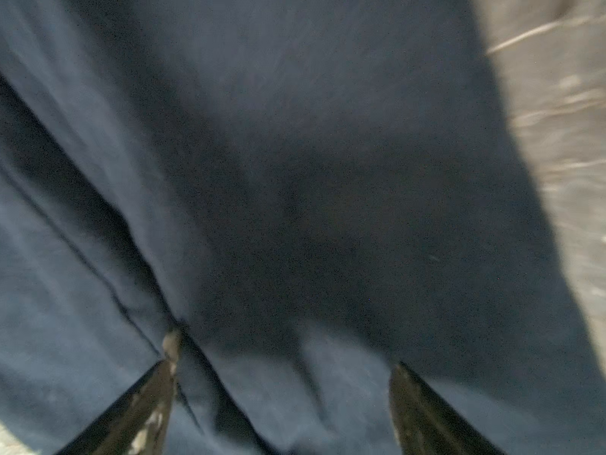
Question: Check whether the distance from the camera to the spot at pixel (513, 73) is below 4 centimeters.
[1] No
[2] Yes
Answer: 1

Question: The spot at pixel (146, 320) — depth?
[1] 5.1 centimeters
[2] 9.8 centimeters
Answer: 2

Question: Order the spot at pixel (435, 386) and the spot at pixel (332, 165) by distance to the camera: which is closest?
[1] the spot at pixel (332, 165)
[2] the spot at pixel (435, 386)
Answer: 1

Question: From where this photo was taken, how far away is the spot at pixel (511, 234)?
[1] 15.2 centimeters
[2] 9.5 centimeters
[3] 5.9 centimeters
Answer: 2

